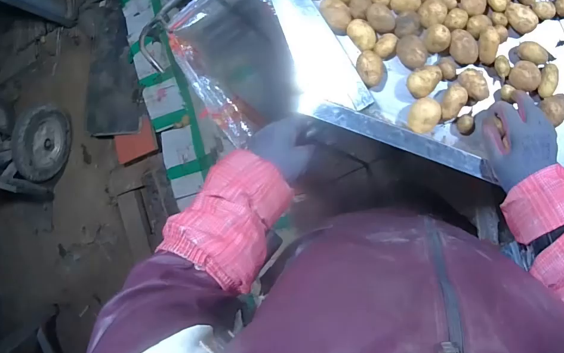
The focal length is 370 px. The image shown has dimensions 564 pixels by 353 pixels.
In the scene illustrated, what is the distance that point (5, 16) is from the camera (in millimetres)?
1628

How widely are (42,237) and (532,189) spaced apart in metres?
1.957

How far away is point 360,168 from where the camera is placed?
3.786ft

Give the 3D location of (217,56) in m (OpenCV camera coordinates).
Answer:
(-0.229, -0.411, 1.214)

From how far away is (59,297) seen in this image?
148.7 centimetres

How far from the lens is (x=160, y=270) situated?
331 mm

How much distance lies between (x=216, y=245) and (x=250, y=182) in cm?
9.2

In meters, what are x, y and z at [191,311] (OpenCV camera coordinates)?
(-0.075, 0.110, 0.280)

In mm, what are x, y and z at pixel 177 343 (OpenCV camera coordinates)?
(-72, 112, 222)

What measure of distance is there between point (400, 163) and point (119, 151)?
108.2cm

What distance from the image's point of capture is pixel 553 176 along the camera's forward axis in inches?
13.13

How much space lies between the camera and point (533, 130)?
1.163 feet

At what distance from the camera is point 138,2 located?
4.426 ft

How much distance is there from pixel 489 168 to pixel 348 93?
0.211 m

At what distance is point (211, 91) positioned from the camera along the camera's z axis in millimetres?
563

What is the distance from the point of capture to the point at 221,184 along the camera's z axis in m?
0.440
